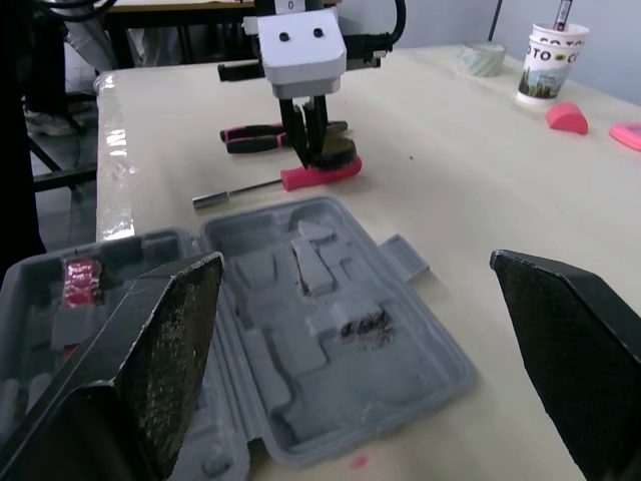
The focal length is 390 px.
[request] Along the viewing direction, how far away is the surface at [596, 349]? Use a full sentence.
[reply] Relative to the camera, the surface at [596, 349] sits at a depth of 6.4 centimeters.
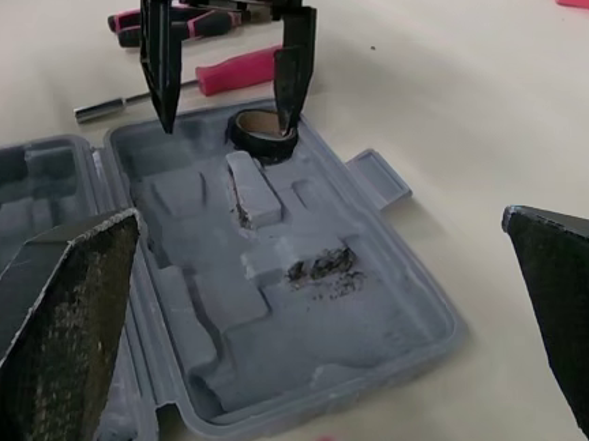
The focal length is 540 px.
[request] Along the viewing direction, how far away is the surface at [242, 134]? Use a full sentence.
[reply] Relative to the camera, the surface at [242, 134] sits at a depth of 30.9 centimeters.
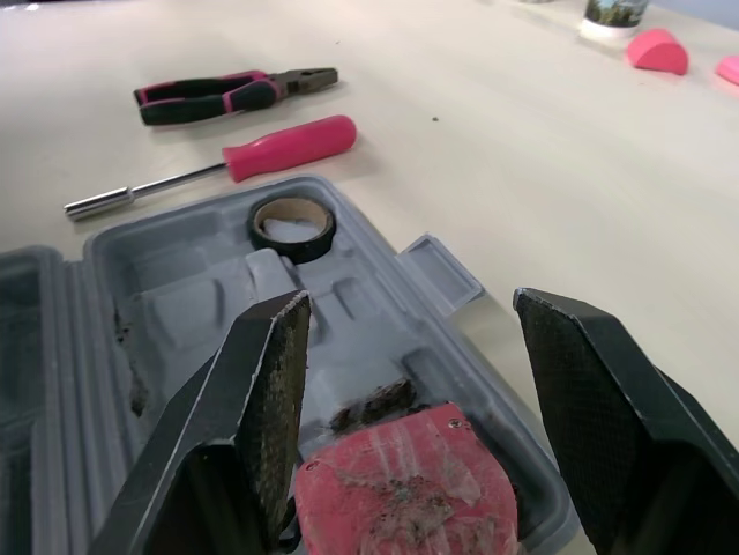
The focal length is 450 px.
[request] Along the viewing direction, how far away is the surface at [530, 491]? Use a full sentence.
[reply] Relative to the camera, the surface at [530, 491] sits at a depth of 13.8 centimeters.
